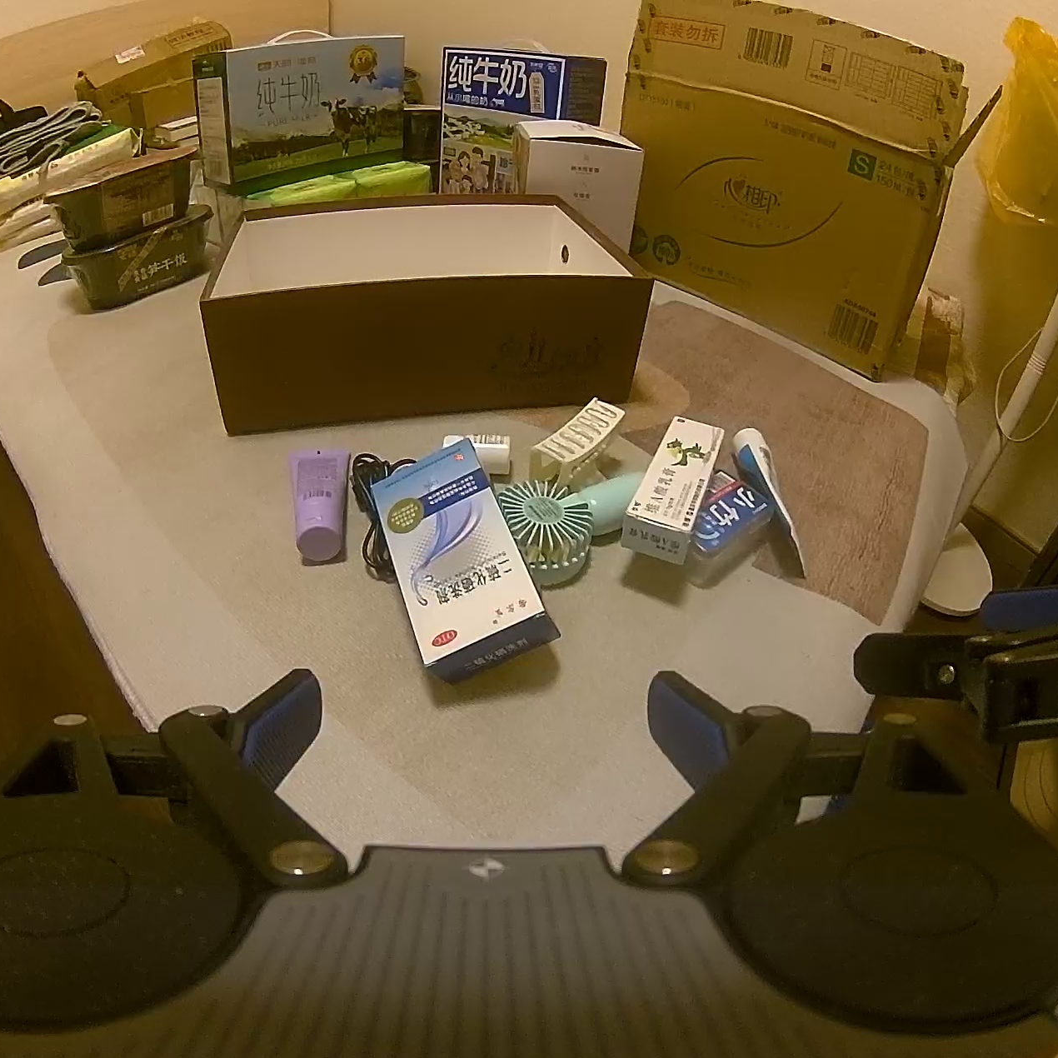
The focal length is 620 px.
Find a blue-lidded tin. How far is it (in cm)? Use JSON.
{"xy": [731, 521], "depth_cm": 38.6}
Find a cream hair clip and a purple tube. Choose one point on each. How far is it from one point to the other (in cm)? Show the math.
Cream hair clip: at (577, 438), depth ≈ 41.9 cm
Purple tube: at (319, 501), depth ≈ 38.3 cm
Difference across the image ≈ 17.3 cm
Depth difference = 41.9 - 38.3 = 3.6 cm
Straight-line distance = √(difference across the image² + depth difference²) = √(17.3² + 3.6²) = 17.7 cm
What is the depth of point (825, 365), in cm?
62.7
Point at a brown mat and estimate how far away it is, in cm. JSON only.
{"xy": [819, 451], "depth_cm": 50.5}
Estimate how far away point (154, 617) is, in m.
0.343
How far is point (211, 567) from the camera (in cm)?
37.4
